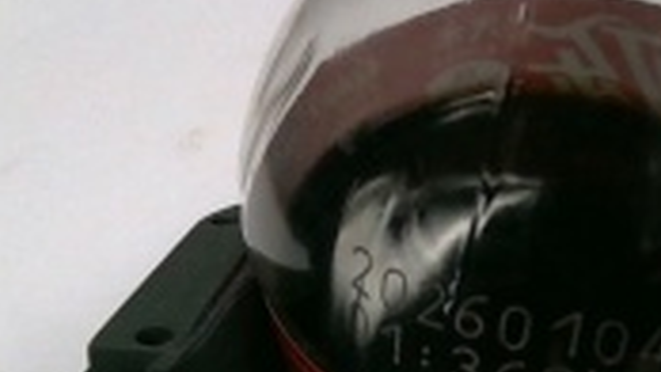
Which one is more in the foreground, the spot at pixel (624, 267) or the spot at pixel (100, 176)?
The spot at pixel (624, 267).

Measure the spot at pixel (567, 168) to the spot at pixel (305, 180), straight line. Use inches. Round it.
About 1 inch.

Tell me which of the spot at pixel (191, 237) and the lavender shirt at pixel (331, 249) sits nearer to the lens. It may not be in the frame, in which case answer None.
None

